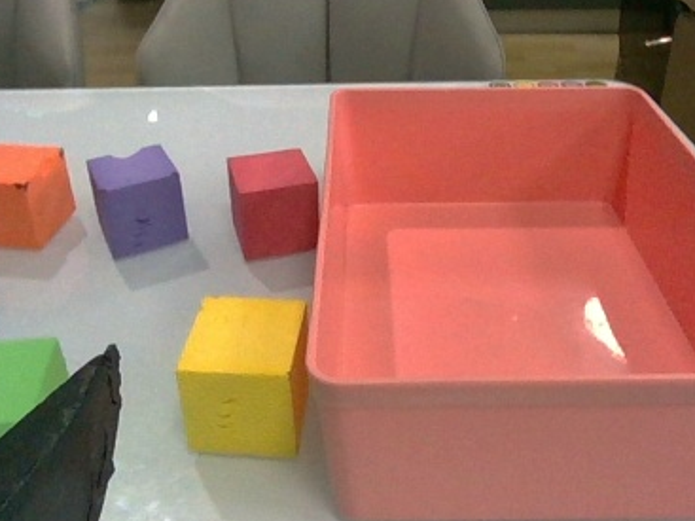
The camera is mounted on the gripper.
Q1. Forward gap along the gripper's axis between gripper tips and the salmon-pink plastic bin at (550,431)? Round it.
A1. 16 cm

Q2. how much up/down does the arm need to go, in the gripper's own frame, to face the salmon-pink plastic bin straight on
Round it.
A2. down: 19 cm

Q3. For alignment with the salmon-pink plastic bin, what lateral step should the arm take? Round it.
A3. right: 8 cm

